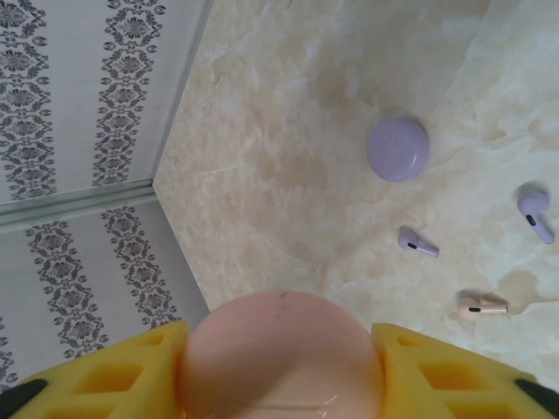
Q1. Select the object farther from the gripper's fingertips: the pink round charging case at x=284, y=358 or the pink earbud at x=482, y=306.
A1. pink earbud

Q2. From where the camera sits, is the pink round charging case at x=284, y=358 farther or closer than the closed lilac round case at x=397, y=149?
A2. closer

Q3. Is the pink round charging case at x=284, y=358 on the right-hand or left-hand side of the closed lilac round case at x=397, y=149 in this picture?
A3. left

Q4. To get to the closed lilac round case at x=397, y=149, does the pink round charging case at x=284, y=358 need to travel up or down in the frame?
A4. up

